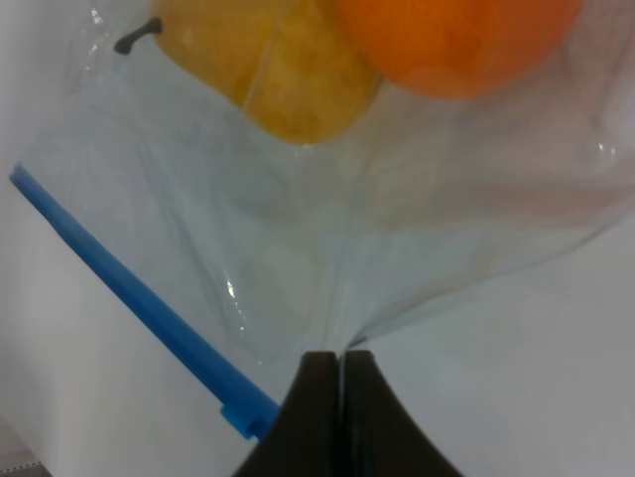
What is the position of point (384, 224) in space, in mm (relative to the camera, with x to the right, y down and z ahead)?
(25, -7, 219)

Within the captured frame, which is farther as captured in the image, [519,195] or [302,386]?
[519,195]

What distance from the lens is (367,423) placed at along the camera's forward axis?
8.9cm

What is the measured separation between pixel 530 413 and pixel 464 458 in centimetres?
2.6

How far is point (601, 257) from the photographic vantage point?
15.5 cm

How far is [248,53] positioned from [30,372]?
28.7cm

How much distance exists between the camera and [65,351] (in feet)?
1.196

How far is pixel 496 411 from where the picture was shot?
0.567 ft

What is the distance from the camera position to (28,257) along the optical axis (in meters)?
0.402

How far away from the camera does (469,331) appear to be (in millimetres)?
179

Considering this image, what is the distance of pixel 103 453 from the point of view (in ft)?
1.087

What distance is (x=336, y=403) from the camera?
0.097 metres

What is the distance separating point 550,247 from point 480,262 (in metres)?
0.023

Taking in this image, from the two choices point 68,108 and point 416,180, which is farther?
point 68,108

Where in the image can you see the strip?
(128, 287)

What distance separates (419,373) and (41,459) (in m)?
0.299

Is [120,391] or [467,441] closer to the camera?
[467,441]

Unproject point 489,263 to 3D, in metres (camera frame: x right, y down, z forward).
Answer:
(0.055, 0.007, 0.187)
